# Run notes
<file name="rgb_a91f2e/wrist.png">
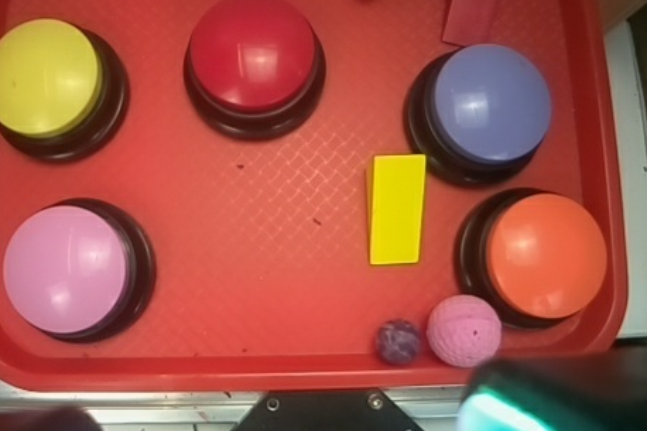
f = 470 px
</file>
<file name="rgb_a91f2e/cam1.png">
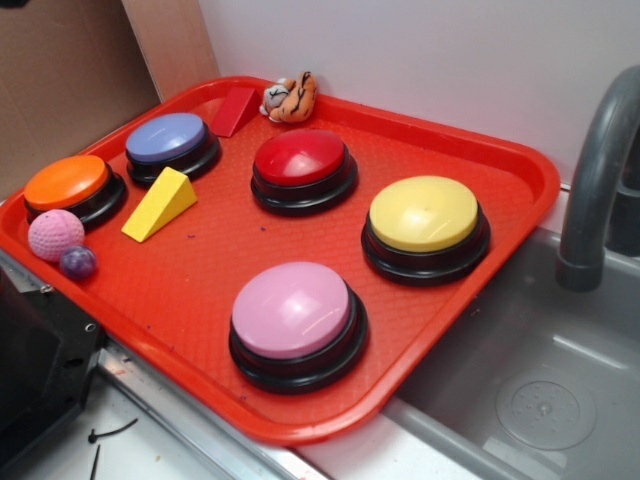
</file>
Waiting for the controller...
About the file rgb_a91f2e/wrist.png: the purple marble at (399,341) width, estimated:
2.5 cm
